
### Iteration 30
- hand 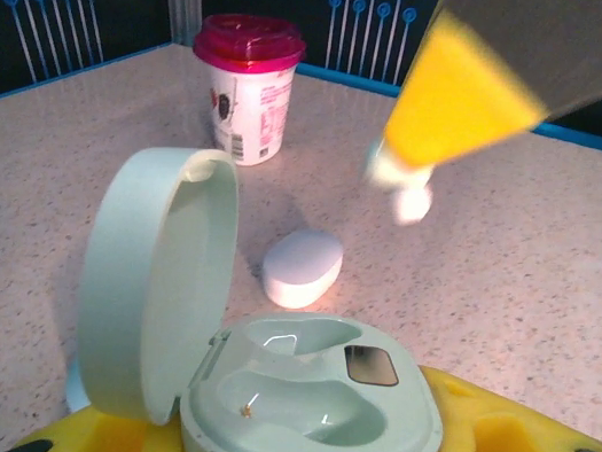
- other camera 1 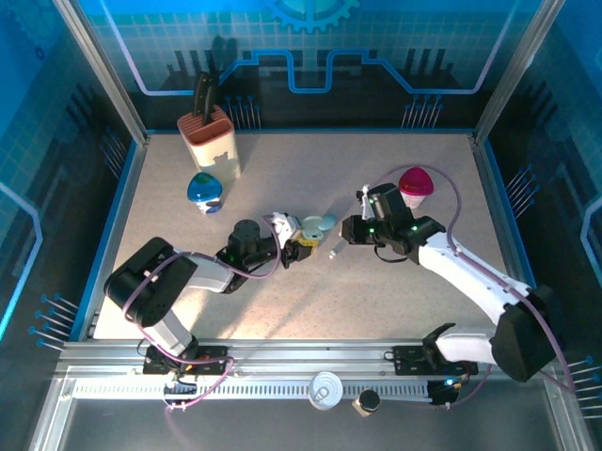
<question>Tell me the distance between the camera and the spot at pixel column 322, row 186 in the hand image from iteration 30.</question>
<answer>397 millimetres</answer>

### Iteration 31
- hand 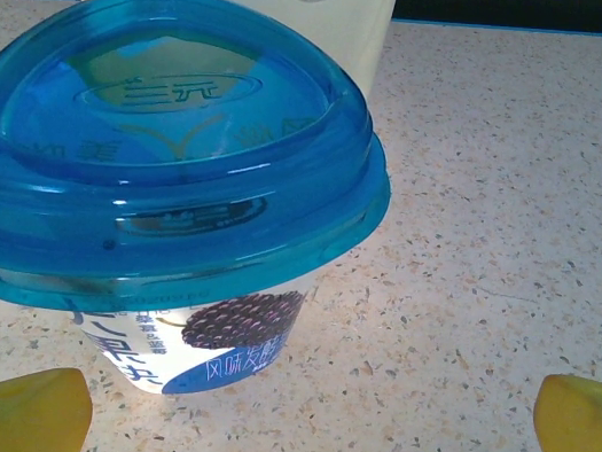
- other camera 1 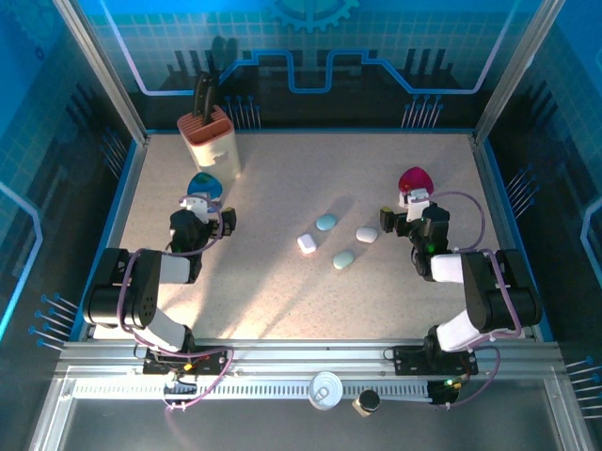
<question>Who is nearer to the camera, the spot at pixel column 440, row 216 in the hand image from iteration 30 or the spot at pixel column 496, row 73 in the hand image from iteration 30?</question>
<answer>the spot at pixel column 496, row 73 in the hand image from iteration 30</answer>
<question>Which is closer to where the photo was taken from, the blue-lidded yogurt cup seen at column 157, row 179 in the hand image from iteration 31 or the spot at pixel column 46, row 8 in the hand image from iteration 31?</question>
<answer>the blue-lidded yogurt cup seen at column 157, row 179 in the hand image from iteration 31</answer>
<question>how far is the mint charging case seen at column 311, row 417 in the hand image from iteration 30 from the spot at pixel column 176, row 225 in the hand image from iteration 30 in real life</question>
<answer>40 millimetres</answer>
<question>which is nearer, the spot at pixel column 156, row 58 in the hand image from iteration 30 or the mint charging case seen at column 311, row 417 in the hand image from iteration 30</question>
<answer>the mint charging case seen at column 311, row 417 in the hand image from iteration 30</answer>
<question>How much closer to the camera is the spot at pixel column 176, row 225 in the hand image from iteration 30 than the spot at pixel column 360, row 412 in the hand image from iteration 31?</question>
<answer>86 millimetres</answer>
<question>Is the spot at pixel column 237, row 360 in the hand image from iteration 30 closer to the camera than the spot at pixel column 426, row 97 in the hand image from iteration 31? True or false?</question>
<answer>true</answer>
